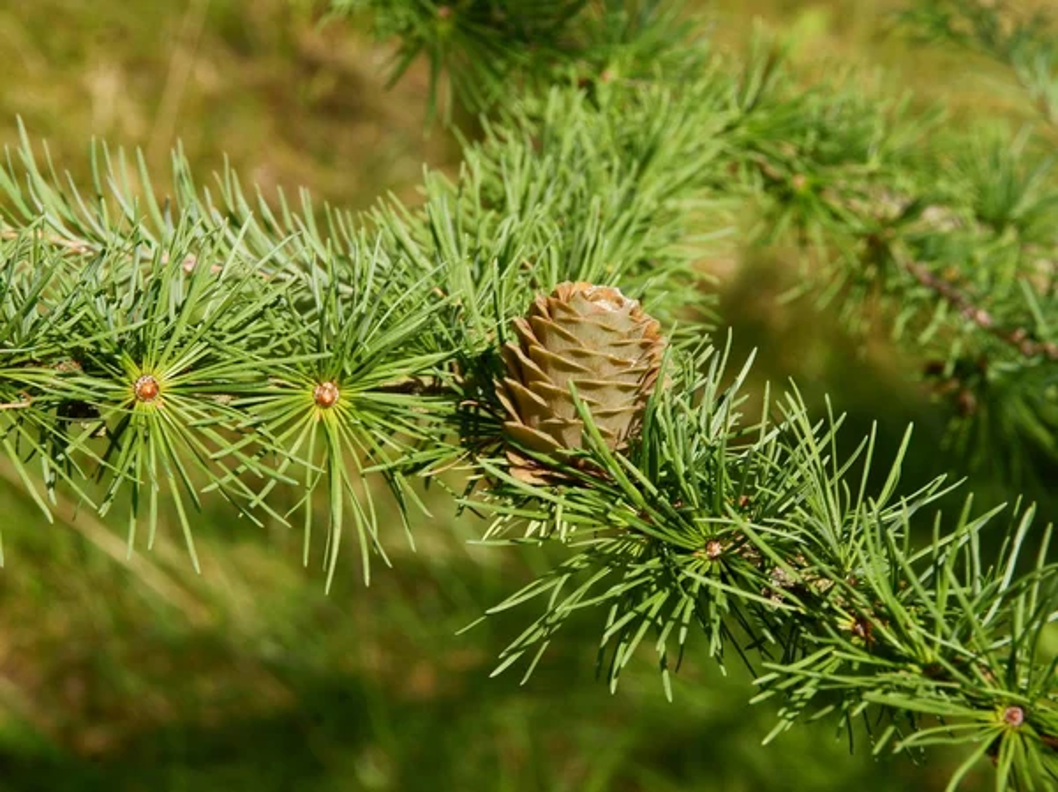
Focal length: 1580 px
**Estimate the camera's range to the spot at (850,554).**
Around 23.5 cm

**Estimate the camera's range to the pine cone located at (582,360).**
Around 24.3 cm

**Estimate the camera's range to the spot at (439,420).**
Around 25.0 cm

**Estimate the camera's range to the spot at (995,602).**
Around 22.7 cm

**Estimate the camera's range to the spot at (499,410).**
Around 25.4 cm

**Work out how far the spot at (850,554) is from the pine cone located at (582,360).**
Around 5.0 cm

